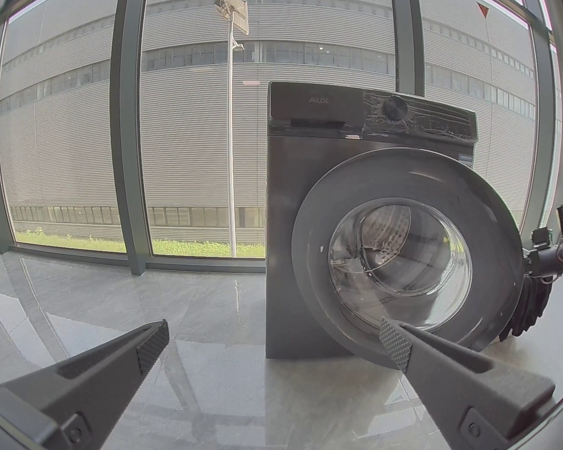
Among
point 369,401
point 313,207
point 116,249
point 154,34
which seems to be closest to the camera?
point 313,207

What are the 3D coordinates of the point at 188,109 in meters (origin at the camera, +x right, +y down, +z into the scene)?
(-0.480, -0.597, 1.022)

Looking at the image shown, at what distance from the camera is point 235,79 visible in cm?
98.2

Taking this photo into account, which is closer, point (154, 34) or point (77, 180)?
point (154, 34)

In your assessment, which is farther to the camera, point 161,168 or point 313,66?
point 161,168

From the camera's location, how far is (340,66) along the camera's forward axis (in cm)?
98.2

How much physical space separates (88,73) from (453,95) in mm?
2143

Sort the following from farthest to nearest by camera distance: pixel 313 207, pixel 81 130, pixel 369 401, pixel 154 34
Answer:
pixel 81 130 > pixel 154 34 > pixel 369 401 > pixel 313 207

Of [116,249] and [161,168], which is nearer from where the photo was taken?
[161,168]

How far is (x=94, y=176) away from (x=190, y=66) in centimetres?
86.5

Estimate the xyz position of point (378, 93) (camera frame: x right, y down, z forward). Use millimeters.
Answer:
(228, -300, 450)

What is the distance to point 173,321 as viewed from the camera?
0.859 meters

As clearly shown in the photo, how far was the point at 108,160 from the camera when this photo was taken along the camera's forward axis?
3.473 ft

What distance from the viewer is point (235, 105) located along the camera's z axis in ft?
3.377

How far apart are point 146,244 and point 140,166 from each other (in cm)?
46.2

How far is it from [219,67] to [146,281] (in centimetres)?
120.6

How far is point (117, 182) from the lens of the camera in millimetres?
965

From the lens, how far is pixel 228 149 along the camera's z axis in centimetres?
109.8

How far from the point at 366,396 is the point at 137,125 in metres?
1.552

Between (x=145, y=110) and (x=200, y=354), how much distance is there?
120.5 centimetres

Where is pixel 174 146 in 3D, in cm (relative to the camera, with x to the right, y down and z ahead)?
(-56.9, -41.4, 108.0)

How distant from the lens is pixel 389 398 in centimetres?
56.6

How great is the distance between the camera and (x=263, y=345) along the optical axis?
0.787 metres
